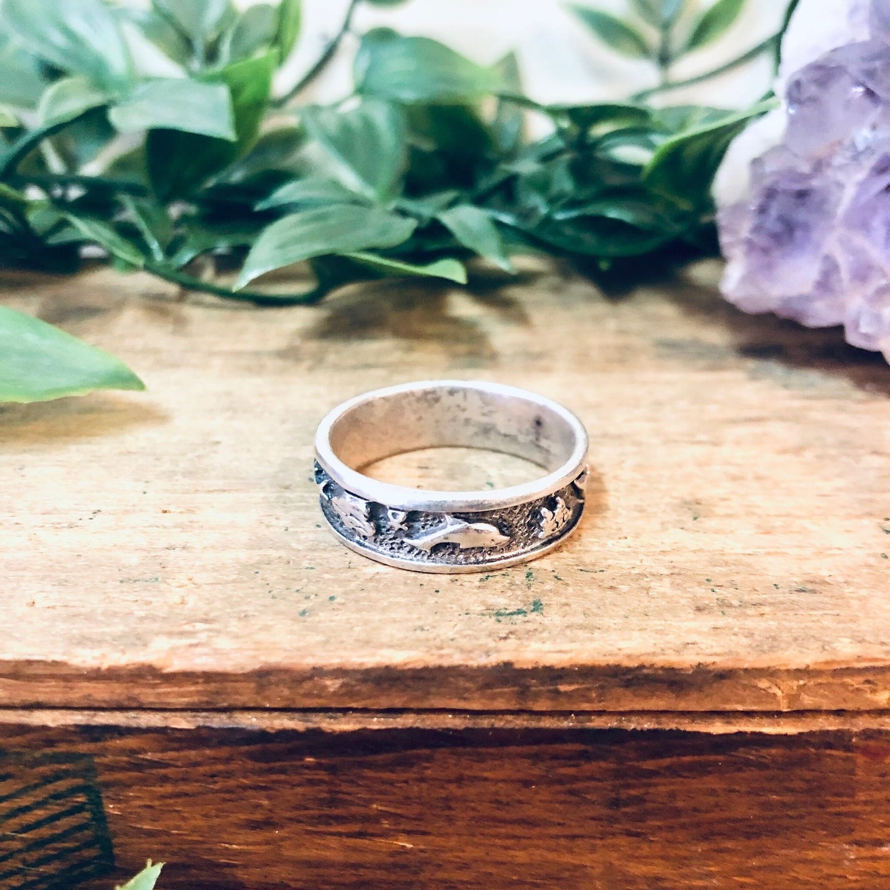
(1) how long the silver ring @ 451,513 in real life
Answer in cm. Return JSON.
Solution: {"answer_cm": 2.2}
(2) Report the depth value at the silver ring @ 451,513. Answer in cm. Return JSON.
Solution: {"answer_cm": 8.9}
